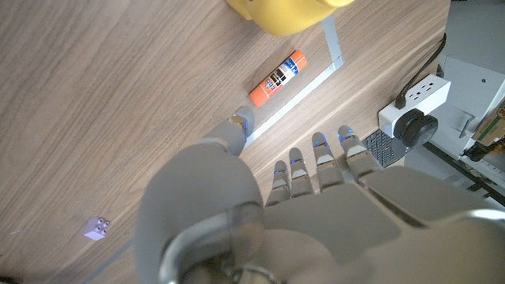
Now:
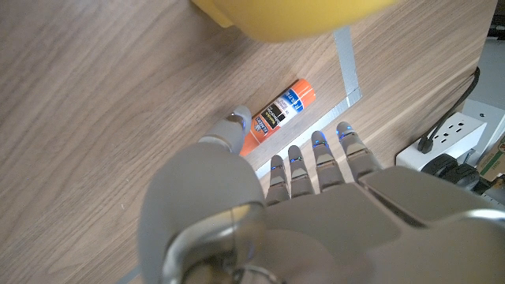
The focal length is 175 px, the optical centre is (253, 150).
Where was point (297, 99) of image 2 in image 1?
[294, 65]
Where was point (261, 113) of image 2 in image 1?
[270, 76]
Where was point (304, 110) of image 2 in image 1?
[300, 73]
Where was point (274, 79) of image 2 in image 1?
[278, 51]
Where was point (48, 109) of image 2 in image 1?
[143, 75]
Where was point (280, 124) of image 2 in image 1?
[283, 83]
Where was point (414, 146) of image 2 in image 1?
[392, 104]
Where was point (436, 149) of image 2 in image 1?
[409, 105]
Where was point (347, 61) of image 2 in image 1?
[331, 35]
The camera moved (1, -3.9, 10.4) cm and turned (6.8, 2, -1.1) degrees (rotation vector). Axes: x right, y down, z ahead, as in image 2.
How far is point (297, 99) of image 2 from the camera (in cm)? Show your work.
Match in image 1: (294, 65)
Lens distortion: small, but non-square pixels can throw off triangulation
Estimated depth ≈ 18.8 cm
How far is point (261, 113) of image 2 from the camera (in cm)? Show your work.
Match in image 1: (270, 76)
Lens distortion: small, but non-square pixels can throw off triangulation
Estimated depth ≈ 19.8 cm
